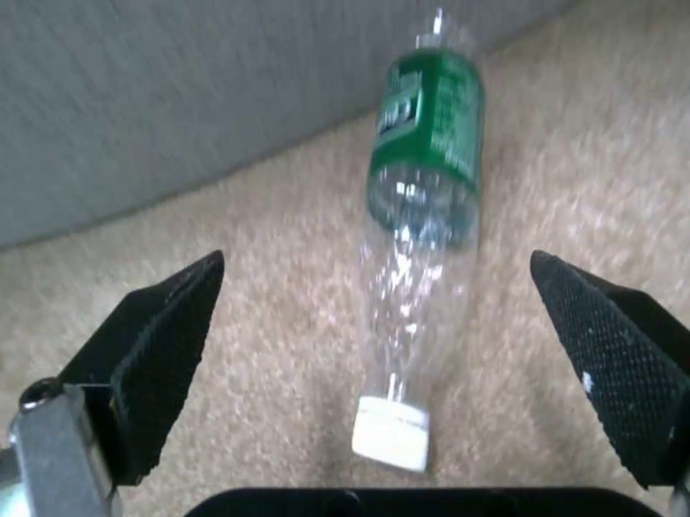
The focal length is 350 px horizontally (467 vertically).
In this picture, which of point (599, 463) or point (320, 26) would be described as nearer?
point (599, 463)

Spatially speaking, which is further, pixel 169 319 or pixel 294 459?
pixel 294 459

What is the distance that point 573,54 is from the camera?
0.247 m

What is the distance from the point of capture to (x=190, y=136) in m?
0.220

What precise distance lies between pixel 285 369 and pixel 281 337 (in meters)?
0.015

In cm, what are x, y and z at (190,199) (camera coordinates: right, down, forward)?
(-11.0, -3.2, 24.7)

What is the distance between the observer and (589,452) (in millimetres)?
159

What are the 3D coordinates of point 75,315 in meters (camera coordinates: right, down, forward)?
(-0.176, 0.027, 0.225)

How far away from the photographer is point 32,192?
0.210m

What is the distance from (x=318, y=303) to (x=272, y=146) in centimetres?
9.5

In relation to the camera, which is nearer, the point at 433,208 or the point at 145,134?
the point at 433,208

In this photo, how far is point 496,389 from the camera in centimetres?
17.4

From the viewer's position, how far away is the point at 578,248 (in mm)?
195

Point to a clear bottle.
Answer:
(420,237)

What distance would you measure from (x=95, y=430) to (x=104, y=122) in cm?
17.7

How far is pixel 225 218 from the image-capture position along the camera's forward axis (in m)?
0.237

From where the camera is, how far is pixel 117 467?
0.236 ft

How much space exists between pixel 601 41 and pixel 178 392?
0.313m
